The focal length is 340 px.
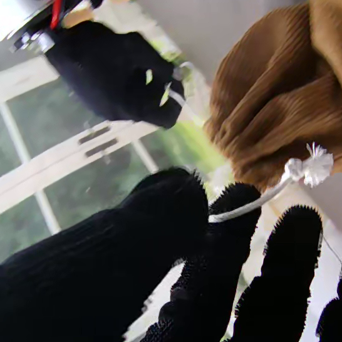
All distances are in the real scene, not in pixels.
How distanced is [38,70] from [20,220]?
15.89 inches

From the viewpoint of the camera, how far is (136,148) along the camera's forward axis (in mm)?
704

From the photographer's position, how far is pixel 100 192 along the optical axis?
2.208 feet

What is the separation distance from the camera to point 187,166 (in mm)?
659

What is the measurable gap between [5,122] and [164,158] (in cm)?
39.4

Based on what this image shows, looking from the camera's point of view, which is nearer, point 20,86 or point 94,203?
point 94,203

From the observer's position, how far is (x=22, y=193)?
71.7 centimetres

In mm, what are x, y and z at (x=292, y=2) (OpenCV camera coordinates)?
(120, -165, 332)

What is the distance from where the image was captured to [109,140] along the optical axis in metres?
0.73

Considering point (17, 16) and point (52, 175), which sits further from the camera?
point (52, 175)

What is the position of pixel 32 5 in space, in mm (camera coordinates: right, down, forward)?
(-113, -137, 317)

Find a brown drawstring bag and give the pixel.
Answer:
(328,74)

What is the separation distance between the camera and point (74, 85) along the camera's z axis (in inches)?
14.74

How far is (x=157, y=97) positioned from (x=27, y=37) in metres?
0.13

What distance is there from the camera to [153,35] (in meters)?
0.89

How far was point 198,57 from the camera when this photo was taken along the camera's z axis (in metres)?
0.75

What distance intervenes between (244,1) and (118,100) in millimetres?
209

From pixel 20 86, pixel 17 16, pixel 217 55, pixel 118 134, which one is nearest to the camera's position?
pixel 17 16
